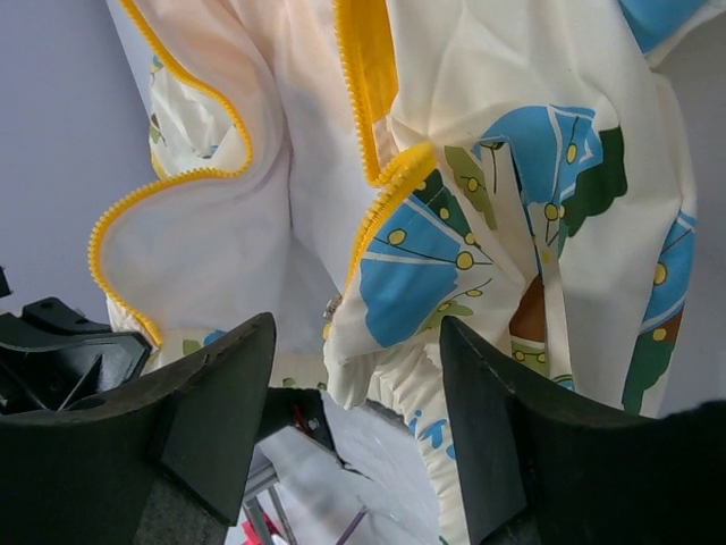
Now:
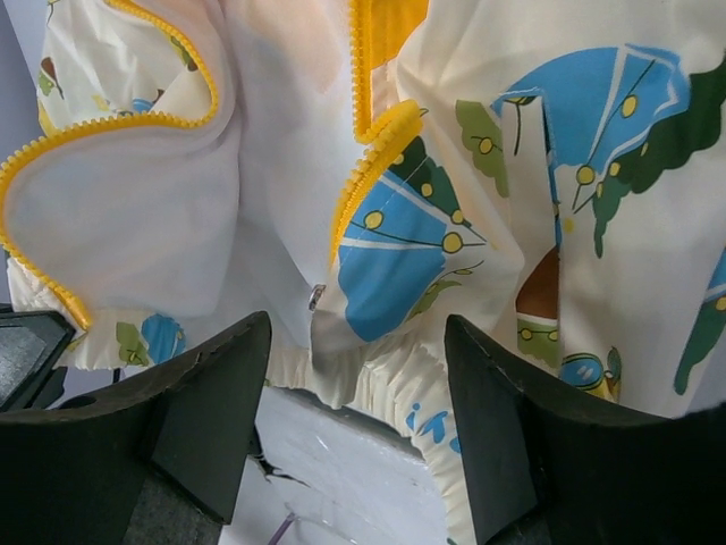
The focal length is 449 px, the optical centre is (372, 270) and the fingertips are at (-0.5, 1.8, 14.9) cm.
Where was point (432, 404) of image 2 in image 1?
[433, 412]
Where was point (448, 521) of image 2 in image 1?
[441, 521]
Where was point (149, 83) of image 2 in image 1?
[221, 132]
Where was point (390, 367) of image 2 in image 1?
[396, 375]
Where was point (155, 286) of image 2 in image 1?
[215, 309]
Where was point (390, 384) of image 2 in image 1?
[396, 391]
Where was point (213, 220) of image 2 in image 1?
[261, 249]
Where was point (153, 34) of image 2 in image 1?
[211, 99]
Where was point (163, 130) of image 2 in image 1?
[212, 181]
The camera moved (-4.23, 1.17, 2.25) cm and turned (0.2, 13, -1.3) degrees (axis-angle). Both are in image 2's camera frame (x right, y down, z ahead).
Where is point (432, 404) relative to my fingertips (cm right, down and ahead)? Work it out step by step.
Match in image 1: (433, 412)
Lens distortion: small
Corrected for the turn = (433, 412) rotated by (-0.2, -13, 1.3) degrees = (327, 413)
Shift in x = 327 - 432 = -105 px
Pixels from centre = 327 - 372 = -45 px
Depth = (focal length * move right - pixels from centre * move ahead) / shift = (449 * (-4.23) - (-45) * 2.25) / (-105) = (-1899.27 - (-101.25)) / (-105) = -1798.02 / (-105) = 17.1 cm
Right of the camera = (x - centre x) * depth / focal length = (432 - 372) * 17.1 / 449 = 2.3 cm
Down from the camera = (y - centre y) * depth / focal length = (404 - 270) * 17.1 / 449 = 5.1 cm
From the fingertips = (right, down, depth) - fingertips = (2.3, 5.1, 17.1) - (-0.5, 1.8, 14.9) = (2.8, 3.3, 2.2) cm
If I closed now, would that point be between the fingertips? no
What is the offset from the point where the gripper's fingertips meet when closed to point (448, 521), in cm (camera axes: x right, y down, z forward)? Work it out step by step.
Match in image 1: (441, 521)
Lens distortion: small
Corrected for the turn = (441, 521) rotated by (-0.2, -13, 1.3) degrees = (333, 522)
Shift in x = 333 - 448 = -115 px
Pixels from centre = 333 - 372 = -39 px
Depth = (focal length * move right - pixels from centre * move ahead) / shift = (449 * (-4.23) - (-39) * 2.25) / (-115) = (-1899.27 - (-87.75)) / (-115) = -1811.52 / (-115) = 15.8 cm
Right of the camera = (x - centre x) * depth / focal length = (448 - 372) * 15.8 / 449 = 2.7 cm
Down from the camera = (y - centre y) * depth / focal length = (521 - 270) * 15.8 / 449 = 8.8 cm
From the fingertips = (right, down, depth) - fingertips = (2.7, 8.8, 15.8) - (-0.5, 1.8, 14.9) = (3.2, 7.0, 0.9) cm
If I closed now, would that point be between the fingertips? no
